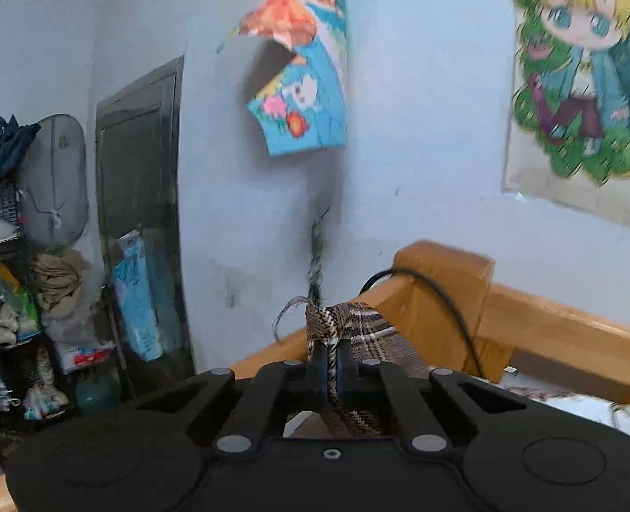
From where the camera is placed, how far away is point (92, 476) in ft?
0.135

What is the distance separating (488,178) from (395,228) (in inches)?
5.75

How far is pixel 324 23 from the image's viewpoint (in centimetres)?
33.8

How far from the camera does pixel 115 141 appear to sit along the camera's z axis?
1.106 metres

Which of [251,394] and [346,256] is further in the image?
[346,256]

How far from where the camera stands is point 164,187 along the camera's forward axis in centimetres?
88.6

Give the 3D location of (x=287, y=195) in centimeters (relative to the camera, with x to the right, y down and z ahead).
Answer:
(-4.7, -10.4, 56.8)

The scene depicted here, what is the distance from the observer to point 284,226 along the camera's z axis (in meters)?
0.591

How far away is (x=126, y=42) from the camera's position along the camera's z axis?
94.1 cm

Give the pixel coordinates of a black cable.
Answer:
[444,299]

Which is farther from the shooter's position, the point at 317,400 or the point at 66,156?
the point at 66,156

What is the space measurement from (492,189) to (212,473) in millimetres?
398

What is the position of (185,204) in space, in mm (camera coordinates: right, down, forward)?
(-338, -135, 822)

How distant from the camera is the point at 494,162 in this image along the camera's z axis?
0.343m

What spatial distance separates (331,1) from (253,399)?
475mm

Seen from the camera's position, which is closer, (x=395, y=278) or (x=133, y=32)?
(x=395, y=278)

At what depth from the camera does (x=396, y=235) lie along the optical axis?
45.1cm

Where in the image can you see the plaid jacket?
(351, 322)

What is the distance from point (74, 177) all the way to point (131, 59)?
2.434 feet
